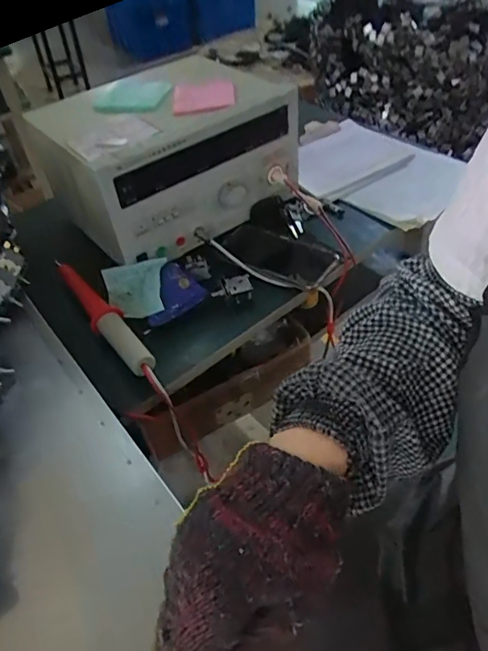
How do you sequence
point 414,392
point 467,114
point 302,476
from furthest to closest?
point 467,114
point 414,392
point 302,476

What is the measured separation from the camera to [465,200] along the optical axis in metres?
0.310

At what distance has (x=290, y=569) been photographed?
0.253 meters

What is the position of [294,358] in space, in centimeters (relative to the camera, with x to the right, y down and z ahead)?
(7.3, 4.8, 74.6)

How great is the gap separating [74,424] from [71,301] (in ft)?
0.528

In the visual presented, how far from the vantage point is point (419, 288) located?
0.360 meters

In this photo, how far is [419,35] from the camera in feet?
6.329

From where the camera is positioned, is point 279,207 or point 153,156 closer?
point 153,156

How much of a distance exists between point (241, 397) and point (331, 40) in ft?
6.348

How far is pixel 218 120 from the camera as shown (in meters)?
0.674

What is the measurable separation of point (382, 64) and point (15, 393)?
197.5 cm

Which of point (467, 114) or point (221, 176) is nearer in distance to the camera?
point (221, 176)

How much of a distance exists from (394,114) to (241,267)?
1.594 meters

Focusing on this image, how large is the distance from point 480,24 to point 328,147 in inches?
57.75

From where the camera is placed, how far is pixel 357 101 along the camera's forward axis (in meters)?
2.105

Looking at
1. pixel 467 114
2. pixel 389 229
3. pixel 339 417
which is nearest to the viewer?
pixel 339 417

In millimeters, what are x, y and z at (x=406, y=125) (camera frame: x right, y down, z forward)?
(636, -785, 2008)

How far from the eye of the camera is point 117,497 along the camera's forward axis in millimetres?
698

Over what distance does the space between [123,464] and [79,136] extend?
43.6 cm

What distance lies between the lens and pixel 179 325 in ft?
2.173

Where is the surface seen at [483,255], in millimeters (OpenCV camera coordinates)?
(141, -41, 301)

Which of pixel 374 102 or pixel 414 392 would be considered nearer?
pixel 414 392

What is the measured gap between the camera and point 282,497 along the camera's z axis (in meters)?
0.270
